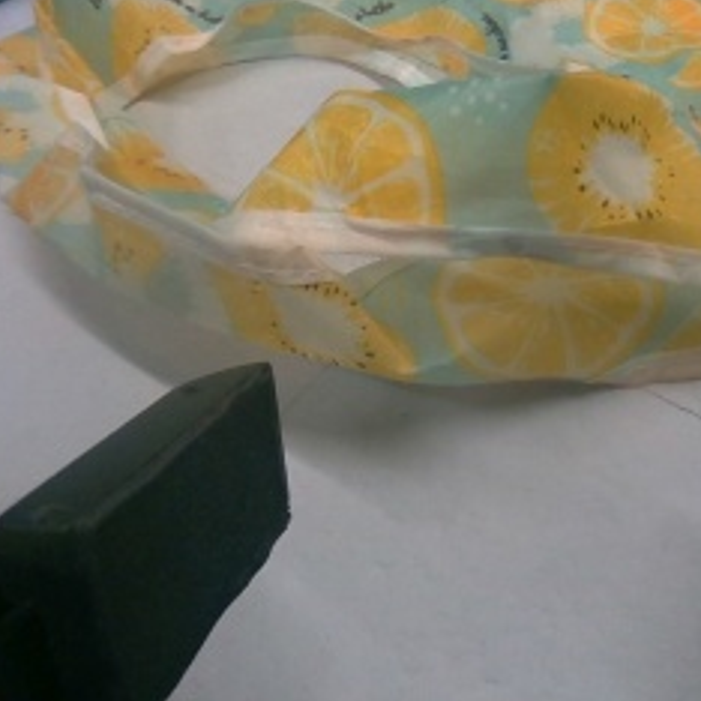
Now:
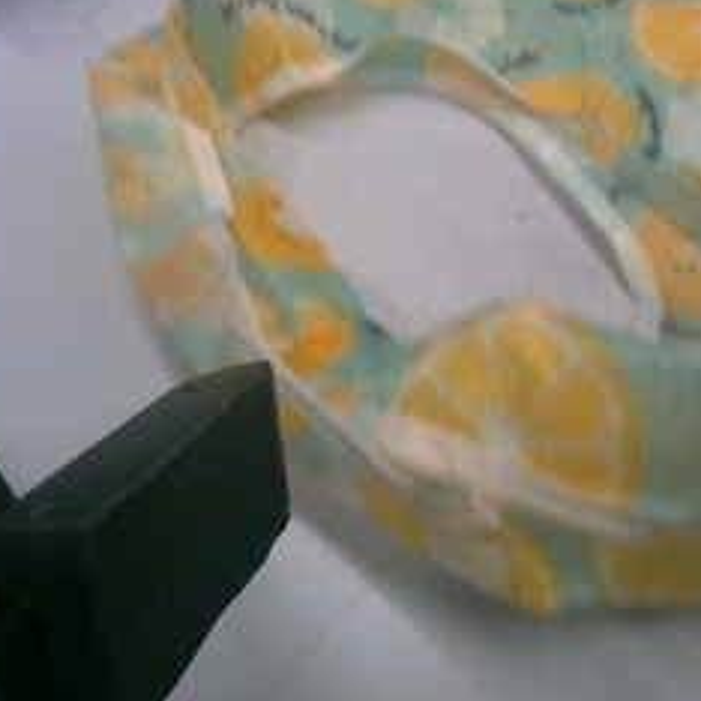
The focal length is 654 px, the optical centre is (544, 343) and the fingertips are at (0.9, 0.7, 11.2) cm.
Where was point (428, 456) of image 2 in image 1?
[267, 233]
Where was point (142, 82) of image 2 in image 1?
[17, 63]
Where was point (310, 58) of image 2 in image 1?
[180, 32]
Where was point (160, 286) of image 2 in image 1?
[32, 197]
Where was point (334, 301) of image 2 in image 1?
[211, 211]
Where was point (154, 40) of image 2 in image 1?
[29, 35]
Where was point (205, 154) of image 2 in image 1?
[79, 109]
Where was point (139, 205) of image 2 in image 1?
[14, 150]
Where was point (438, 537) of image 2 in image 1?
[287, 307]
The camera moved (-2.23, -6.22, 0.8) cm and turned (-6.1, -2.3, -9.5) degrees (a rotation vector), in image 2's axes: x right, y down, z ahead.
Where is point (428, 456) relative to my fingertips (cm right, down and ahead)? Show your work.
In image 1: (267, 233)
Lens distortion: small
Corrected for the turn = (267, 233) rotated by (6.1, 2.3, 9.5) degrees = (318, 119)
Parallax in y = 119 − 456 = -337 px
Pixels from centre = 119 − 343 = -224 px
Depth = (focal length × move down − pixels from centre × move ahead) / parallax = (654 × (-6.22) − (-224) × 0.8) / (-337) = (-4067.88 − (-179.2)) / (-337) = -3888.68 / (-337) = 11.5 cm
Right of the camera = (x − centre x) × depth / focal length = (428 − 544) × 11.5 / 654 = -2.0 cm
Down from the camera = (y − centre y) × depth / focal length = (456 − 343) × 11.5 / 654 = 2.0 cm
Offset = (right, down, depth) − fingertips = (-2.0, 2.0, 11.5) − (0.9, 0.7, 11.2) = (-2.9, 1.3, 0.3) cm
Between the fingers? maybe
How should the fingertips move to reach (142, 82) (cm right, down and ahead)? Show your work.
In image 1: (17, 63)
Lens distortion: small
Corrected for the turn = (17, 63) rotated by (6.1, 2.3, 9.5) degrees = (89, -99)
Parallax in y = -99 − 82 = -181 px
Pixels from centre = -99 − 343 = -442 px
Depth = (focal length × move down − pixels from centre × move ahead) / parallax = (654 × (-6.22) − (-442) × 0.8) / (-181) = (-4067.88 − (-353.6)) / (-181) = -3714.28 / (-181) = 20.5 cm
Right of the camera ≈ -12.7 cm
Down from the camera ≈ -8.3 cm
Offset = (right, down, depth) − fingertips = (-12.7, -8.3, 20.5) − (0.9, 0.7, 11.2) = (-13.6, -9.0, 9.3) cm
Between the fingers? no
